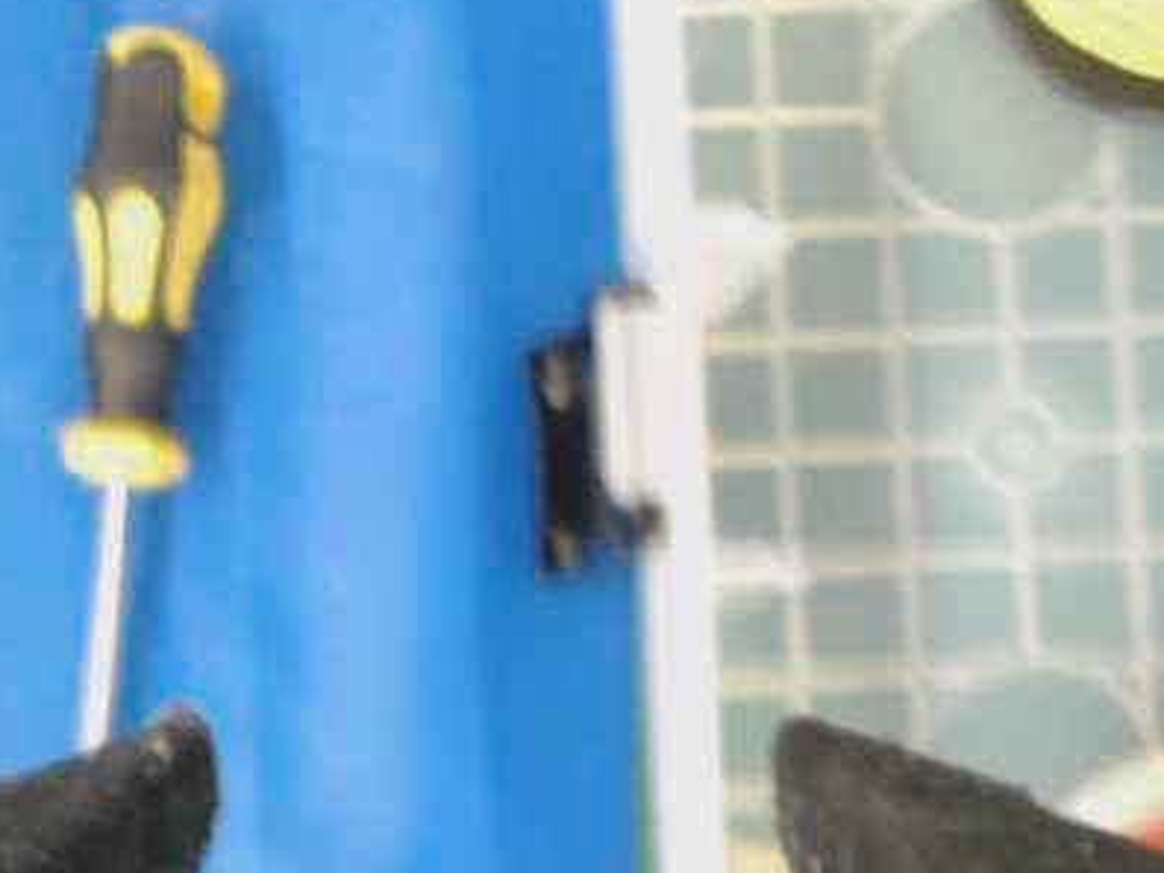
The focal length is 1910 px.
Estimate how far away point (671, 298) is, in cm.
30.9
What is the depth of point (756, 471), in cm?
39.4
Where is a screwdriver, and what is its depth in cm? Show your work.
Location: (145, 207)
Edges: (119, 688), (159, 28)
Size in the image = √((159 − 119)² + (688 − 28)²) = 661 px
Real size ≈ 12.8 cm
Distance = focal length × real size / size in the image = 1910 × 12.8 / 661 = 37.0 cm
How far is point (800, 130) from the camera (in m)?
0.397
